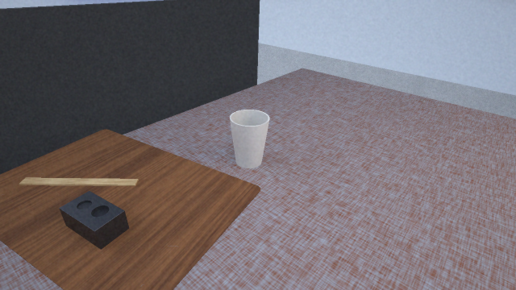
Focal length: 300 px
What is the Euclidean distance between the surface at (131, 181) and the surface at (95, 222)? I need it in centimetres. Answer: 14 centimeters.
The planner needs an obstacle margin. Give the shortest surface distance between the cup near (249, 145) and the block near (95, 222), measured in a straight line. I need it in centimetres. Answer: 24 centimeters.
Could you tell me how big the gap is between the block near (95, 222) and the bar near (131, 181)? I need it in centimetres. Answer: 6 centimeters.
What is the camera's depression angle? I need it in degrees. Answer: 30 degrees.
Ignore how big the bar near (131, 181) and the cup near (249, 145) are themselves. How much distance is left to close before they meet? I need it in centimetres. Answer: 19 centimeters.
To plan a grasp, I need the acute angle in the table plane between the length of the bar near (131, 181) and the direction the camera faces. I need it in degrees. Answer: 88 degrees.
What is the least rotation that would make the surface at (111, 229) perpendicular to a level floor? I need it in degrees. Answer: 0 degrees.
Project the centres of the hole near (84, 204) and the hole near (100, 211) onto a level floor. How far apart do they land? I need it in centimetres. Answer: 3 centimeters.
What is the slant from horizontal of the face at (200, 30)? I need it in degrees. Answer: 90 degrees.
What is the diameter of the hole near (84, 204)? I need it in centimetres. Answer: 2 centimeters.
